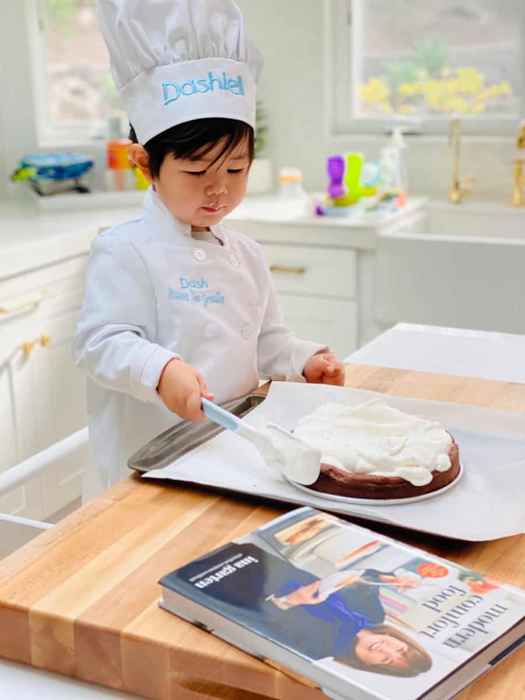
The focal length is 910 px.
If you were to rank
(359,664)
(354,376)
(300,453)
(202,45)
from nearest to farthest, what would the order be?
(359,664)
(300,453)
(202,45)
(354,376)

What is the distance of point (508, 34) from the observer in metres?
2.96

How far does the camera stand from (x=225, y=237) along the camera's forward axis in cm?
127

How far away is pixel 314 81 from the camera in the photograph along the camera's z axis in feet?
10.4

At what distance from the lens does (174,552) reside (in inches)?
32.2

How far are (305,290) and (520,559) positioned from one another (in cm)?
184

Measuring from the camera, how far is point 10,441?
89.8 inches

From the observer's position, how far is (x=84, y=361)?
3.68 ft

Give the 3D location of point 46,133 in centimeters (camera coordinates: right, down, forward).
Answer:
(-78, -79, 331)

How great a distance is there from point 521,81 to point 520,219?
49 centimetres

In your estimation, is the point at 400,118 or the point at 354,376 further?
the point at 400,118

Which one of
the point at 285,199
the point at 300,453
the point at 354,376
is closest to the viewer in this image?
the point at 300,453

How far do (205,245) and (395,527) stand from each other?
0.52m

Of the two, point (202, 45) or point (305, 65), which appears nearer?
point (202, 45)

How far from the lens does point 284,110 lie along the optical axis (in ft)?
10.6

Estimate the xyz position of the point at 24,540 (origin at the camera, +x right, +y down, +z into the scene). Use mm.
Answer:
(-316, 252, 1207)

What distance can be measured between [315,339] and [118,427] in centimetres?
145

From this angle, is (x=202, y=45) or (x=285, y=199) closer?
(x=202, y=45)

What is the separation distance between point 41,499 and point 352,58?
1848mm

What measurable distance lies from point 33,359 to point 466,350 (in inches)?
48.4

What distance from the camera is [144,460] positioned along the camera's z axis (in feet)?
3.26

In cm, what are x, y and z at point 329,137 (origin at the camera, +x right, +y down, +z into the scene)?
(24, -75, 322)

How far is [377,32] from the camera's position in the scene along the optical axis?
3150 mm
